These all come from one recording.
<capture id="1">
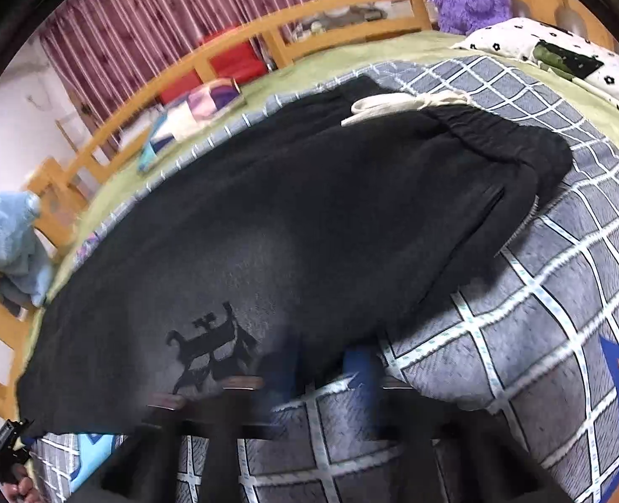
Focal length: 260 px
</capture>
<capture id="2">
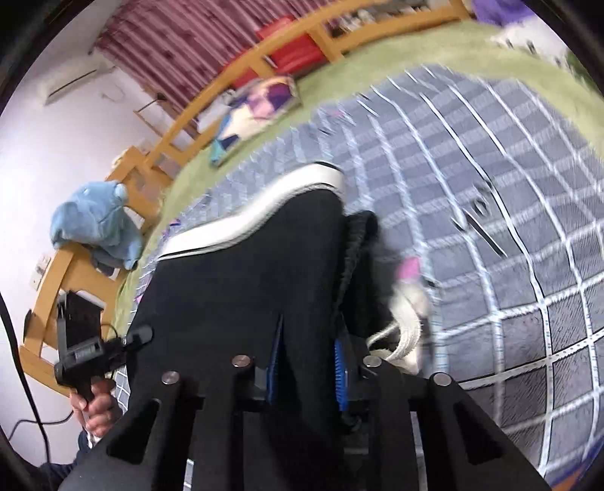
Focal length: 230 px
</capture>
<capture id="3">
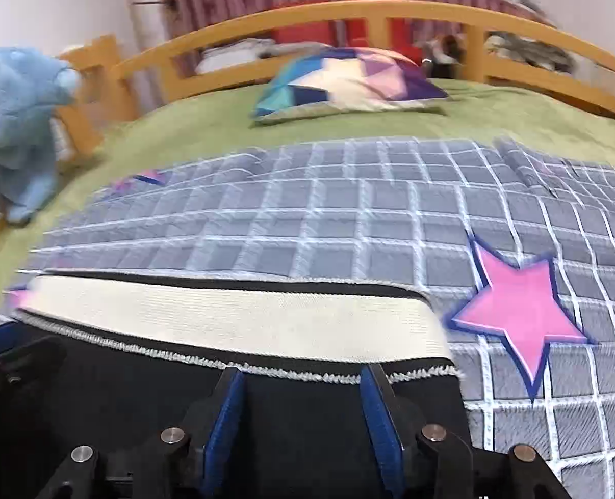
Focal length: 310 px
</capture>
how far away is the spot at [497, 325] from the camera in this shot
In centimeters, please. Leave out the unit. 16.8
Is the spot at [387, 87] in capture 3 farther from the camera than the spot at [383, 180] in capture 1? yep
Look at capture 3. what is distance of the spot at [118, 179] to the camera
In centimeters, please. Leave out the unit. 51.6
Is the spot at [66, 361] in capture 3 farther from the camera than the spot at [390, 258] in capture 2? nope
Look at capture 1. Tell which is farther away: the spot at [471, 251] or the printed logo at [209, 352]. printed logo at [209, 352]
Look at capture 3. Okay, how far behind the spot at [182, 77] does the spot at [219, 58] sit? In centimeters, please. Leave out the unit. 74.0
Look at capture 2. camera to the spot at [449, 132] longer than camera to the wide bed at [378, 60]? nope
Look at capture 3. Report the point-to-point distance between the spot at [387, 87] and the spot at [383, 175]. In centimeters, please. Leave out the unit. 31.2
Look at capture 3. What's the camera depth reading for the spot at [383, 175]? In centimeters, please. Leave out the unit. 32.5
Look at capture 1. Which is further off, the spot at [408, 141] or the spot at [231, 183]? spot at [231, 183]
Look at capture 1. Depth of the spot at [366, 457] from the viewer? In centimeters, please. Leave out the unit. 8.1
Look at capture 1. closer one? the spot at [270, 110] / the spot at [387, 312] spot at [387, 312]
